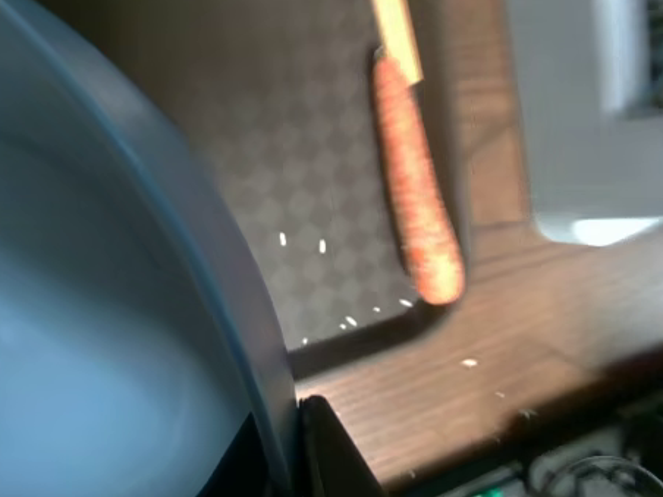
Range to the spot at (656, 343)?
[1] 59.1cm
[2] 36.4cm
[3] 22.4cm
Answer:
[2] 36.4cm
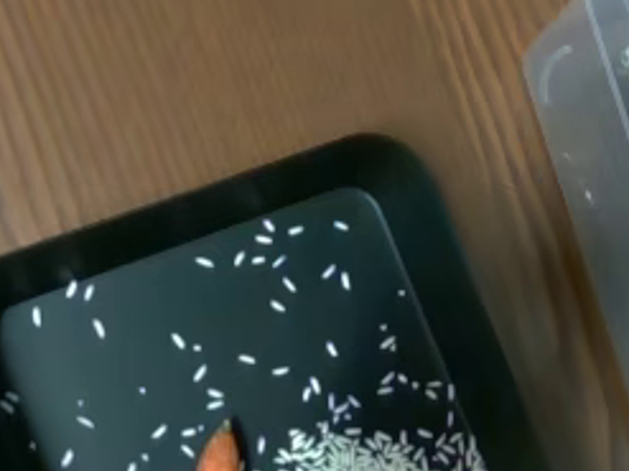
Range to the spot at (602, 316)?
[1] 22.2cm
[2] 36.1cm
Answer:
[2] 36.1cm
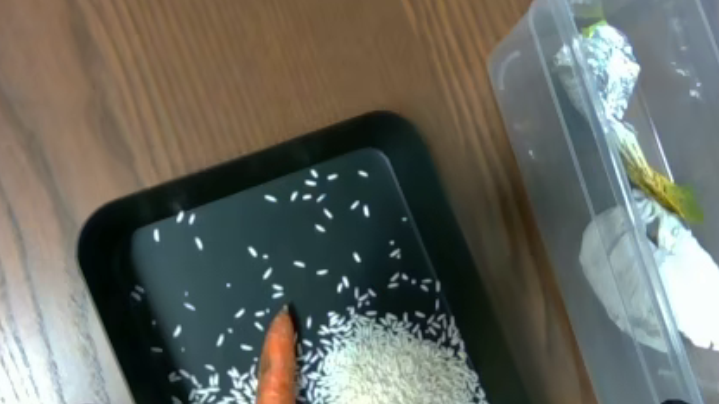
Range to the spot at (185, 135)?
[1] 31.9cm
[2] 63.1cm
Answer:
[1] 31.9cm
